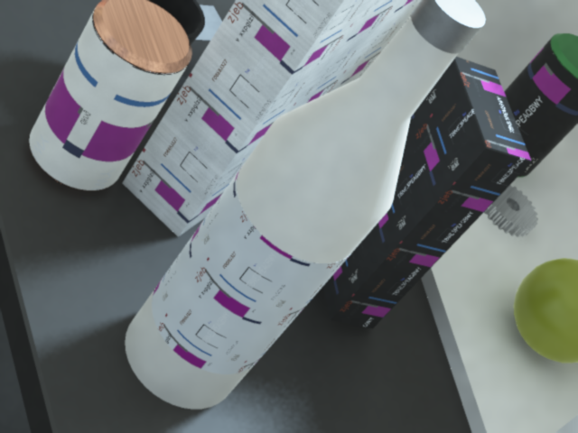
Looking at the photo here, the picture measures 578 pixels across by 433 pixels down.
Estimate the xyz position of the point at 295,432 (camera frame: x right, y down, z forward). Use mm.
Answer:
(4, 137, 723)

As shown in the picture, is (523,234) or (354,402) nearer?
(354,402)

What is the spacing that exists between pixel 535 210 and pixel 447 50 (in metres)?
0.503

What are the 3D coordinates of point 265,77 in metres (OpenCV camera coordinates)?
(-0.014, -0.084, 0.692)

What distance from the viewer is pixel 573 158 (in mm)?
1102

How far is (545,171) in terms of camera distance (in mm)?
1059

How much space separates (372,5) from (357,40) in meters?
0.047

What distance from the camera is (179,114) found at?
73.7 centimetres

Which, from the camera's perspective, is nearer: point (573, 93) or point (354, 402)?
point (354, 402)

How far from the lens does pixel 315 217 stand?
1.889ft

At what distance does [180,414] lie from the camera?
2.253 ft

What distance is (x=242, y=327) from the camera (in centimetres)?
63.7

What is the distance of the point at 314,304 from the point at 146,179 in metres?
0.148

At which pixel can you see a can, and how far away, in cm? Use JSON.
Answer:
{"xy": [546, 97], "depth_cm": 96.0}

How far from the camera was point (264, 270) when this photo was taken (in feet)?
1.985

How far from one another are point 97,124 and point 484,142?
24.0 cm

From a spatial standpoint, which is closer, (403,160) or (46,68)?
(403,160)

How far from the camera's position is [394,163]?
576 millimetres
